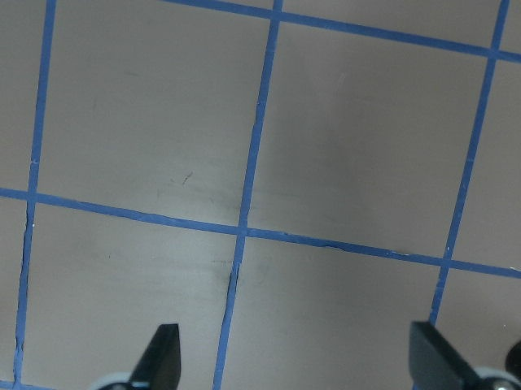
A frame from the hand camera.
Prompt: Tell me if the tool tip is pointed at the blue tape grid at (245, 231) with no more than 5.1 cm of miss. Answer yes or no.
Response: yes

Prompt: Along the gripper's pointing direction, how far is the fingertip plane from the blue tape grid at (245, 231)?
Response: about 27.3 cm

